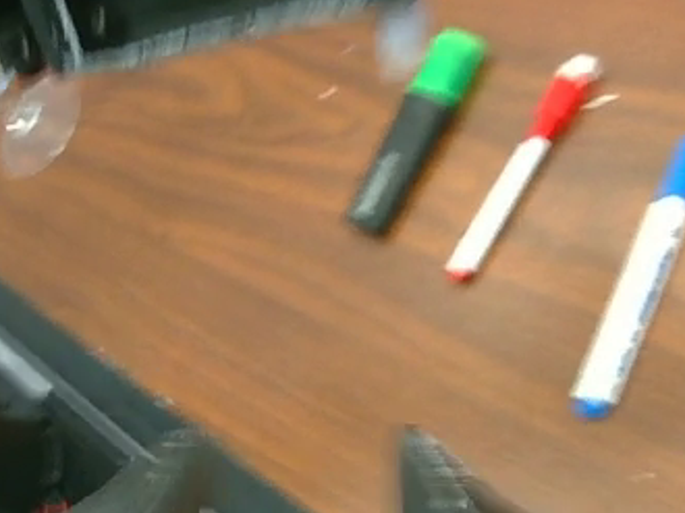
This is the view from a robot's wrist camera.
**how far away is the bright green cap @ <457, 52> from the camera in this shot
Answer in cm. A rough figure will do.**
It's roughly 39 centimetres from the lens.

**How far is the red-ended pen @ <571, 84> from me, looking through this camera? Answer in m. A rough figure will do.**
Approximately 0.36 metres.

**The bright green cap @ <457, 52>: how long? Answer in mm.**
36 millimetres, roughly.

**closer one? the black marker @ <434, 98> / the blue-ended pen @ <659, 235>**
Going with the blue-ended pen.

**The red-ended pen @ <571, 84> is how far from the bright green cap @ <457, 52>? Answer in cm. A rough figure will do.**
6 centimetres

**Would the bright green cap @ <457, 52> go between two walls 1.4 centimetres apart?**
No

